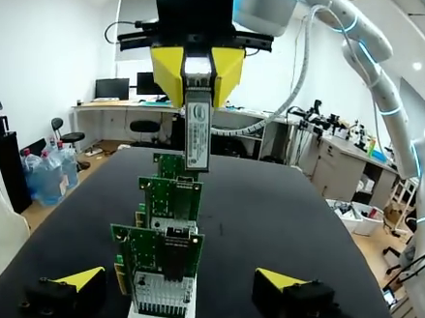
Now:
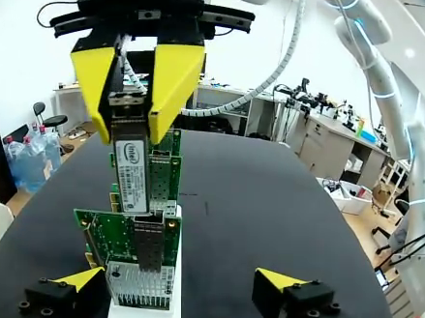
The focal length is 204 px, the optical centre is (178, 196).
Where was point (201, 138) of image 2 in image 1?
[217, 162]
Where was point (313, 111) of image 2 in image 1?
[325, 133]
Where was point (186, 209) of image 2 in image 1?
[204, 229]
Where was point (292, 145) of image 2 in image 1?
[305, 168]
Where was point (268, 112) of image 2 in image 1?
[282, 135]
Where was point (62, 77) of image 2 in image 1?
[80, 95]
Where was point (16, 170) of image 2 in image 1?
[32, 182]
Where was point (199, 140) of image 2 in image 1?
[215, 164]
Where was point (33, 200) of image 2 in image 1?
[55, 212]
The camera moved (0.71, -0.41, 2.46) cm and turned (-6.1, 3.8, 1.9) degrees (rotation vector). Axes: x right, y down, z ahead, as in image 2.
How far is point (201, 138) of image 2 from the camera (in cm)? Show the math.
Match in image 1: (217, 162)
Lens distortion: small
Without the rotation = (217, 162) rotated by (6.1, -3.8, -1.9) degrees = (202, 139)
Disparity in x = 202 - 201 = 1 px, too small to triangulate
Depth by eye: about 62.6 cm
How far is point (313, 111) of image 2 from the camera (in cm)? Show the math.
Match in image 1: (325, 133)
Lens distortion: too large to triangulate
Depth by eye: about 168.4 cm
